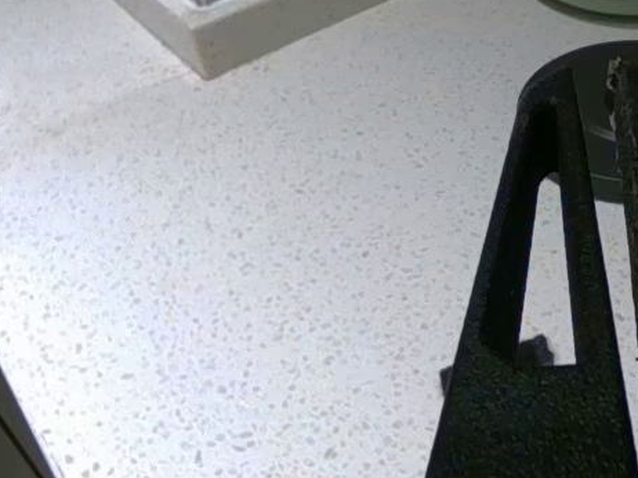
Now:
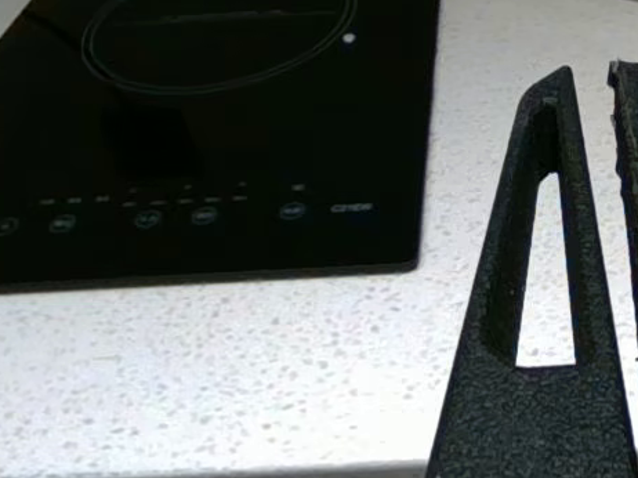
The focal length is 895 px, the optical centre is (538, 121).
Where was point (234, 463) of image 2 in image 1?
out of view
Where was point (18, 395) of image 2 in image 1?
out of view
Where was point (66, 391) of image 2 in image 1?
out of view
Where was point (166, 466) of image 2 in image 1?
out of view
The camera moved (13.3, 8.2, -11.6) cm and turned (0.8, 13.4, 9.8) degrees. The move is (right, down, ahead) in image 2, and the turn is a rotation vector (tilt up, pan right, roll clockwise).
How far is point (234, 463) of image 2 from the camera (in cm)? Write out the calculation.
Match in image 1: out of view, so can't triangulate
Depth ≈ 36.4 cm
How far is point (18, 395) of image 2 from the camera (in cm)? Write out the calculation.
Match in image 1: out of view, so can't triangulate
Depth ≈ 39.5 cm
